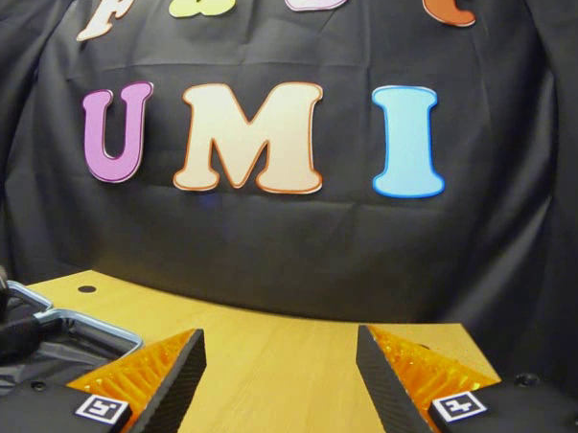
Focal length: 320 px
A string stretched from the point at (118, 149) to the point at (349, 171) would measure 62.3 centimeters.
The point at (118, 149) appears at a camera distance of 73.8 centimeters.
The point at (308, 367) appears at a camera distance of 50.6 centimeters.
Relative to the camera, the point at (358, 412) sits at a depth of 37.3 centimeters.
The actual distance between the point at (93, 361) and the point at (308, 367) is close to 39.5 centimeters.
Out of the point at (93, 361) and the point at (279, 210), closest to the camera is the point at (93, 361).
